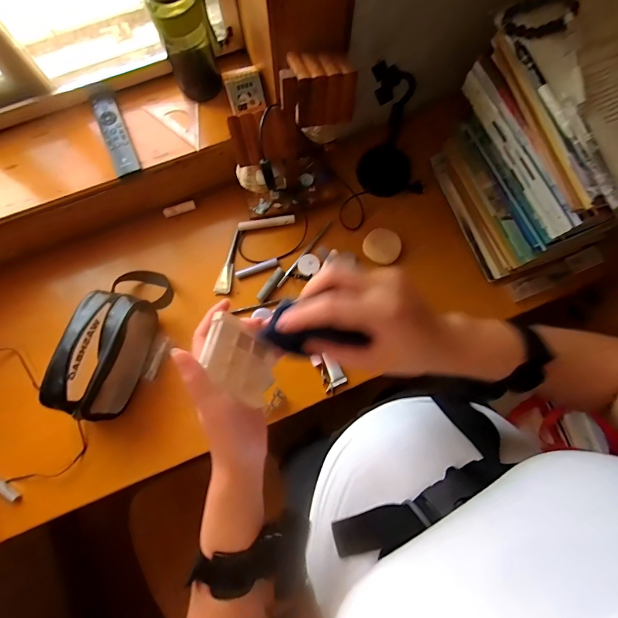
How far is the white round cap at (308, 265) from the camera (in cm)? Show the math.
Opposite edges: (308, 253), (308, 277)
Real span parallel to the image plane ≈ 4.8 cm
Span in the image = 277 - 253 = 24 px
Focal length ≈ 360 px
Distance = focal length * real span / span in the image = 360 * 4.8 / 24 = 72.0 cm
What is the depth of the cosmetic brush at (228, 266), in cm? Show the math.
Opposite edges: (238, 229), (216, 295)
Real span parallel to the image plane ≈ 13.8 cm
Span in the image = sqrt((238 - 216)^2 + (295 - 229)^2) = 70 px
Distance = focal length * real span / span in the image = 360 * 13.8 / 70 = 71.0 cm
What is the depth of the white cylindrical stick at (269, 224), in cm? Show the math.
Opposite edges: (237, 227), (295, 219)
Real span parallel to the image plane ≈ 11.9 cm
Span in the image = sqrt((295 - 237)^2 + (227 - 219)^2) = 59 px
Distance = focal length * real span / span in the image = 360 * 11.9 / 59 = 72.6 cm
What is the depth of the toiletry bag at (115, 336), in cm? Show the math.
Opposite edges: (150, 271), (76, 419)
Real span parallel to the image plane ≈ 29.3 cm
Span in the image = sqrt((150 - 76)^2 + (419 - 271)^2) = 165 px
Distance = focal length * real span / span in the image = 360 * 29.3 / 165 = 63.9 cm
